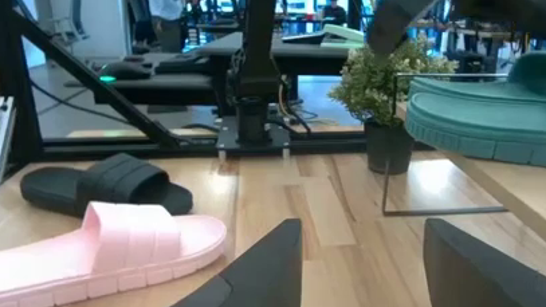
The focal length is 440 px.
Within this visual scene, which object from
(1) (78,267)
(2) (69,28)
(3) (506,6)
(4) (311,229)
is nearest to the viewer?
(3) (506,6)

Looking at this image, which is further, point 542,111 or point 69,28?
point 69,28

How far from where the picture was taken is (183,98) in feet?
3.638

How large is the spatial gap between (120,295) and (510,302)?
1.307 feet

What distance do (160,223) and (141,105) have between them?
747 millimetres

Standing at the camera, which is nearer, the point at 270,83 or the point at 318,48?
the point at 270,83

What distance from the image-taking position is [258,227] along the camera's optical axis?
1.708 feet

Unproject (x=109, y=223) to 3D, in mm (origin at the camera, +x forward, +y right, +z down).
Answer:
(404, -143, 62)

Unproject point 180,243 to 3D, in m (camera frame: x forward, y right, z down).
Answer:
(0.422, -0.085, 0.085)

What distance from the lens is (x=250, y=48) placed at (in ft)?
2.214

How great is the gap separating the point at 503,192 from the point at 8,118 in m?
0.701

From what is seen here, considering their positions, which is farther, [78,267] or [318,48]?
[318,48]

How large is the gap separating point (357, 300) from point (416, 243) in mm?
128

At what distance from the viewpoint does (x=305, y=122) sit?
0.895 m

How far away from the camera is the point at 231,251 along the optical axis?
471 millimetres

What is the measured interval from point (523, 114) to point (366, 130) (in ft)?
1.096

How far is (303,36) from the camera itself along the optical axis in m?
1.147

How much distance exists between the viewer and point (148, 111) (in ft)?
3.692

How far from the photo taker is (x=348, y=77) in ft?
2.054

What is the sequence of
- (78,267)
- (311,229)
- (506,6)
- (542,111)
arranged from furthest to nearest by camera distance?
(311,229) → (78,267) → (542,111) → (506,6)

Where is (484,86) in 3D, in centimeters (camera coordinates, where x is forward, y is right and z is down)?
(40.7, 20.9, -6.7)

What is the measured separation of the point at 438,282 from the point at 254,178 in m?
0.578

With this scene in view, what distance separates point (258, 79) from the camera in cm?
71.4
